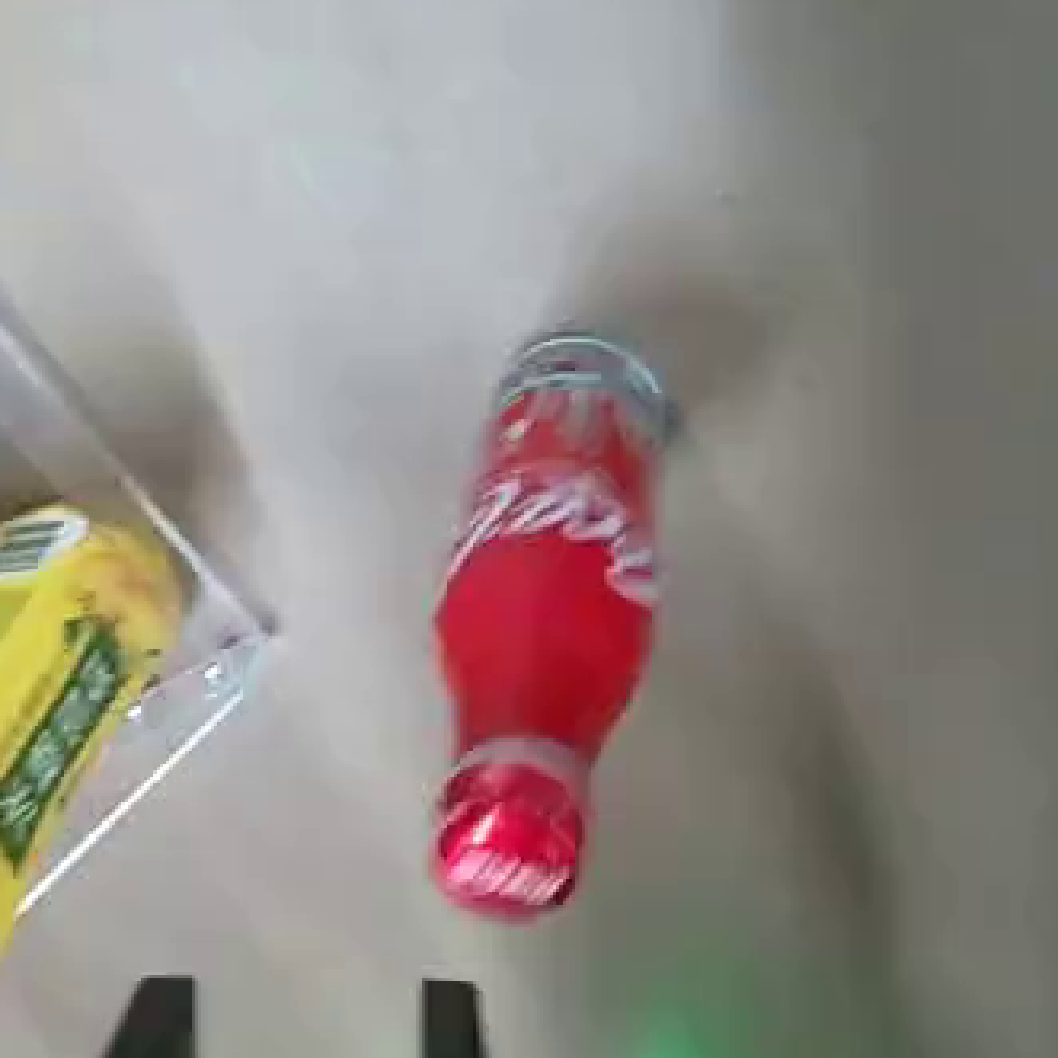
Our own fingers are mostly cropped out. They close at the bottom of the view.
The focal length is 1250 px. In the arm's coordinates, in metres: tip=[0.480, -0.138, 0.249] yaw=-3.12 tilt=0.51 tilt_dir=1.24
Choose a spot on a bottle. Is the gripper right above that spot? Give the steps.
Bottle: pixel (544, 621)
Where the gripper would land: (525, 324)
Offset right in the image ≈ 0.020 m
Offset up in the image ≈ -0.004 m
Image right, in the arm's axes = (cos(yaw), sin(yaw)) = (cos(-3.12), sin(-3.12)) = (-1.000, -0.022)
Image up, in the arm's axes = (-sin(yaw), cos(yaw)) = (0.022, -1.000)
Move = offset right × image right + offset up × image up = 0.020 × (-1.000, -0.022) + (-0.004) × (0.022, -1.000) = (-0.020, 0.004) m
Target = tip + move = (0.480, -0.138) + (-0.020, 0.004) = (0.460, -0.134) m
Distance to move = √((-0.020)² + 0.004²) = 0.02040 m
Lined up (within 0.02 m)? 0.02040 ≥ 0.02, so no
